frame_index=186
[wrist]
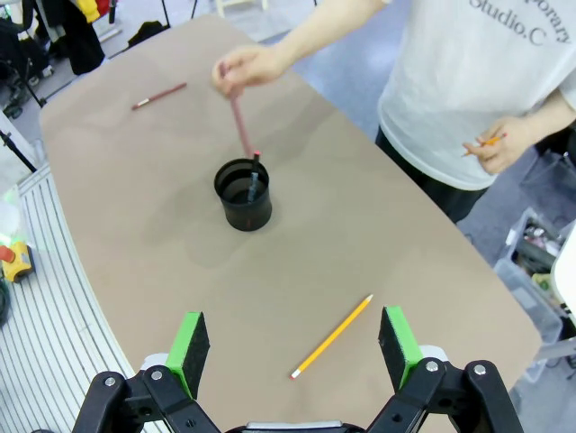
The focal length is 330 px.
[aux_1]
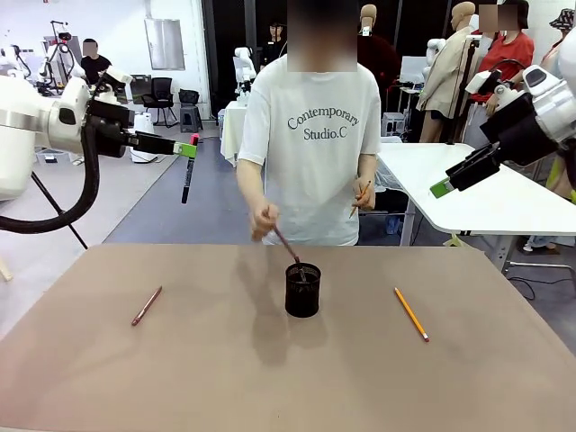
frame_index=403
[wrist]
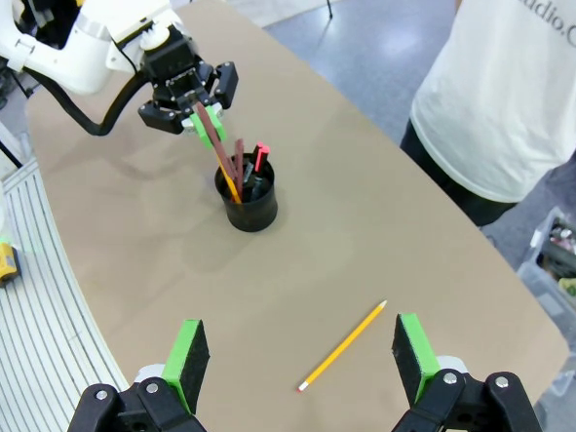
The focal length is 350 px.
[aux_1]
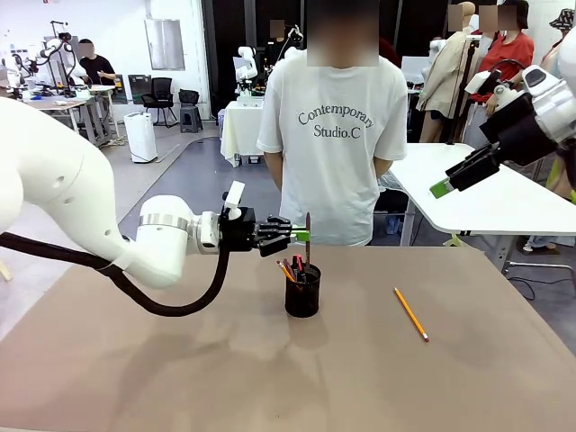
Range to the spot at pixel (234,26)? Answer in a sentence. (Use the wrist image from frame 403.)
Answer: Relative to the camera, the spot at pixel (234,26) sits at a depth of 788 mm.
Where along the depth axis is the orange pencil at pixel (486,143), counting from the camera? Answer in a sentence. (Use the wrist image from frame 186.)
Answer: The orange pencil at pixel (486,143) has a depth from the camera of 454 mm.
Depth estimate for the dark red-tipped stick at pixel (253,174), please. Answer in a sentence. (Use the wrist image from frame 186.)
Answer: Seen from the camera, the dark red-tipped stick at pixel (253,174) lies at a depth of 489 mm.
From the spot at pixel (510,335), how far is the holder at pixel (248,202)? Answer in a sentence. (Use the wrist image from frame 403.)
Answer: Between the spot at pixel (510,335) and the holder at pixel (248,202), the distance is 471 mm.
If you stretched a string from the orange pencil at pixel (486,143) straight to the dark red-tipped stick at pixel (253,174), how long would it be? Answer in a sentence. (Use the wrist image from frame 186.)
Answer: distance from the orange pencil at pixel (486,143) to the dark red-tipped stick at pixel (253,174) is roughly 382 mm
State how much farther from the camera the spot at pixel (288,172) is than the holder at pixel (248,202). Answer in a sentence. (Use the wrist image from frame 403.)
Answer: The depth offset of the spot at pixel (288,172) relative to the holder at pixel (248,202) is 81 mm.
